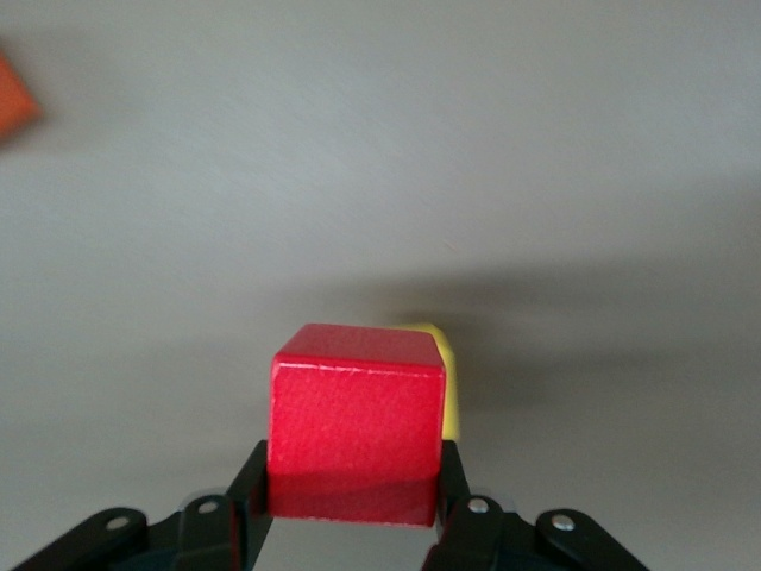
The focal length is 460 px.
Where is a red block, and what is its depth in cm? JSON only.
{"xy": [358, 391], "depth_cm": 13.4}
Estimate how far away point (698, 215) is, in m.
0.263
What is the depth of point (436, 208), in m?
0.261
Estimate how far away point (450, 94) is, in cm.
25.1
